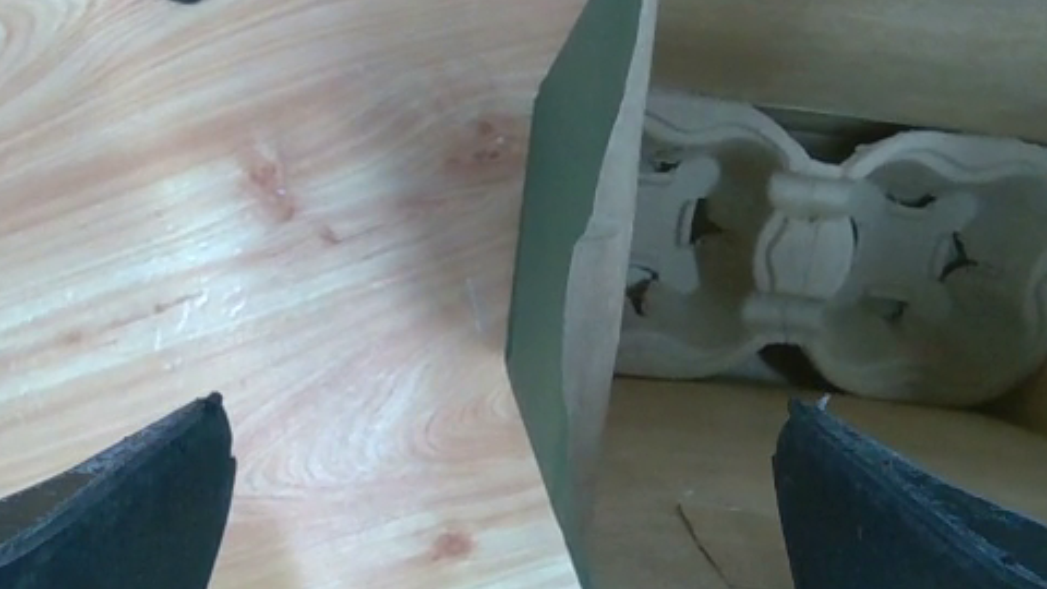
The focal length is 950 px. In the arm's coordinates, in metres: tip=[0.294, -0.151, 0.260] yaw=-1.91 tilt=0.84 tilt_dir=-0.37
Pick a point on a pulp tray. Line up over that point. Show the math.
Pulp tray: at (847, 269)
Going straight down, the gripper lands at: (483, 319)
Offset right in the image ≈ 0.138 m
Offset up in the image ≈ 0.024 m
Image right, in the arm's axes = (cos(yaw), sin(yaw)) = (cos(-1.91), sin(-1.91)) = (-0.333, -0.943)
Image up, in the arm's axes = (-sin(yaw), cos(yaw)) = (0.943, -0.333)
Move = offset right * image right + offset up * image up = 0.138 * (-0.333, -0.943) + 0.024 * (0.943, -0.333) = (-0.023, -0.138) m
New position = tip + move = (0.294, -0.151) + (-0.023, -0.138) = (0.271, -0.289) m
Distance to move = sqrt((-0.023)^2 + (-0.138)^2) = 0.140 m
Lined up to begin with (within 0.02 m)? 0.140 >= 0.02, so no
